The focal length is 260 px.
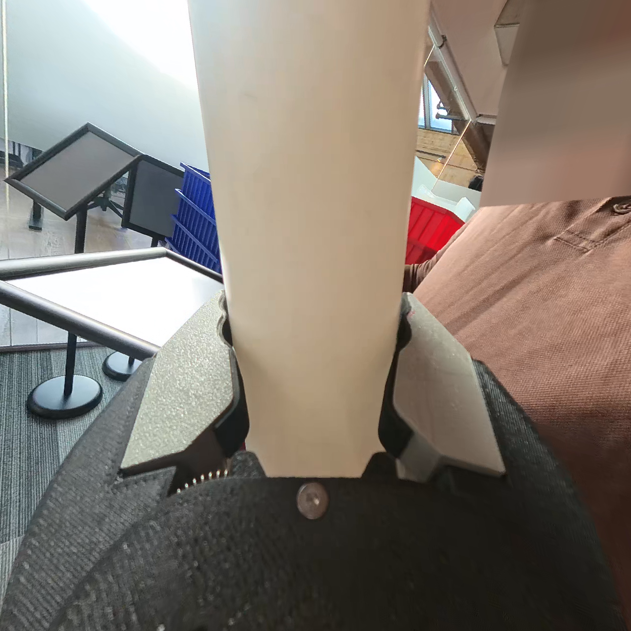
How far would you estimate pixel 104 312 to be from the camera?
11.28 inches

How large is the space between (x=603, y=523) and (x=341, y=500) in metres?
0.200

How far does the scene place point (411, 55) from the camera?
67 mm

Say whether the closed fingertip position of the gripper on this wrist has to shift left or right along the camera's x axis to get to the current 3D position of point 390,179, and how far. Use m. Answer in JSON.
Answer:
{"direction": "right", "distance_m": 0.022}

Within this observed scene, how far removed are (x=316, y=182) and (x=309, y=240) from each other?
0.016 metres

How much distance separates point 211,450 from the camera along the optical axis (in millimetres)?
66

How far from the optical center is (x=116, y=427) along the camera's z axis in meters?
0.066

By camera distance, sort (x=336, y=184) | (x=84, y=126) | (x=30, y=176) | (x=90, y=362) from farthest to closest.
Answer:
(x=90, y=362), (x=84, y=126), (x=30, y=176), (x=336, y=184)

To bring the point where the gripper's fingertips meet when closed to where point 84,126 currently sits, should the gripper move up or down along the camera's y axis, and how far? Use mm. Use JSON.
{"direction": "up", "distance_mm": 596}

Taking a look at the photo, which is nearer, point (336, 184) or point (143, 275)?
point (336, 184)

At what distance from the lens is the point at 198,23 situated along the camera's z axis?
0.068 metres

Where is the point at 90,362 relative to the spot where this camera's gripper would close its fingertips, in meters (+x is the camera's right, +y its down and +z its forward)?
(-1.180, 0.264, 1.235)

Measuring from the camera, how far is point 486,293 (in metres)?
0.243

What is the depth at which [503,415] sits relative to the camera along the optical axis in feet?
0.228

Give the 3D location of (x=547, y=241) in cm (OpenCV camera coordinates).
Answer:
(20.1, -6.5, 23.0)

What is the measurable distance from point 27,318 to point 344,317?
2057mm

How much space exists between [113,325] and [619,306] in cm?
42.4

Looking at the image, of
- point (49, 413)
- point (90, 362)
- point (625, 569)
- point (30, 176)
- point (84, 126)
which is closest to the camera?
point (625, 569)

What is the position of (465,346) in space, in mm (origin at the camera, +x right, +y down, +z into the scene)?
(132, 27, 233)

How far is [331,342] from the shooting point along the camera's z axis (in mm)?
94

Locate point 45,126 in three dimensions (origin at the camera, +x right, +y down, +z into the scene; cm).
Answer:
(-98.5, -69.0, 96.7)

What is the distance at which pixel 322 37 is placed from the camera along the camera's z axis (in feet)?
0.206

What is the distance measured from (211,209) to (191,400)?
0.870 m

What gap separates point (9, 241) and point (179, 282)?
2623 millimetres

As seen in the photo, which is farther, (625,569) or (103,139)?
(103,139)

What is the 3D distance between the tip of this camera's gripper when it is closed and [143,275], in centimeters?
33.1

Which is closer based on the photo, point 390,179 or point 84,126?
point 390,179
